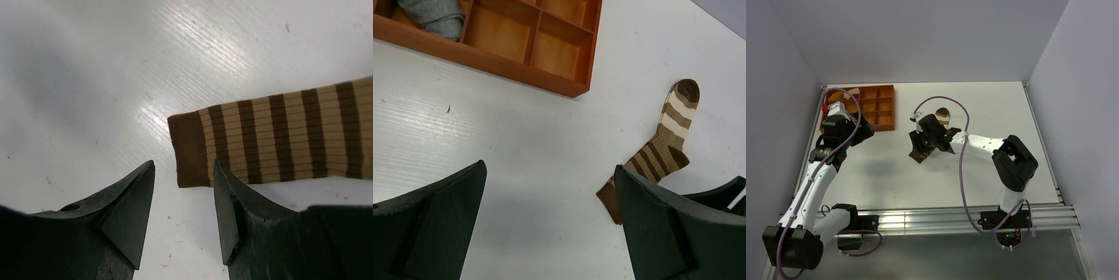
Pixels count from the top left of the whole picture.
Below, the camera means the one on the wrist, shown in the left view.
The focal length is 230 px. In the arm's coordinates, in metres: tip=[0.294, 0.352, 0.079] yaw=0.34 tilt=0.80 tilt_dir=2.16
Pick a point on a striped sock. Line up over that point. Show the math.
Striped sock: pixel (280, 137)
Spot straight below the gripper: (204, 151)
Gap right in the picture ≈ 0.066 m
Gap up in the picture ≈ 0.015 m
Picture right, in the arm's axes = (cos(yaw), sin(yaw)) = (cos(0.34), sin(0.34)) = (0.943, 0.333)
Picture up, in the arm's axes = (-sin(yaw), cos(yaw)) = (-0.333, 0.943)
Move = gap right × picture right + gap up × picture up = 0.066 × (0.943, 0.333) + 0.015 × (-0.333, 0.943) = (0.057, 0.036) m
New position = tip + move = (0.294, 0.352) + (0.057, 0.036) = (0.351, 0.388) m
Length of the move = √(0.057² + 0.036²) = 0.067 m
Lined up already (within 0.02 m)? 0.067 ≥ 0.02, so no
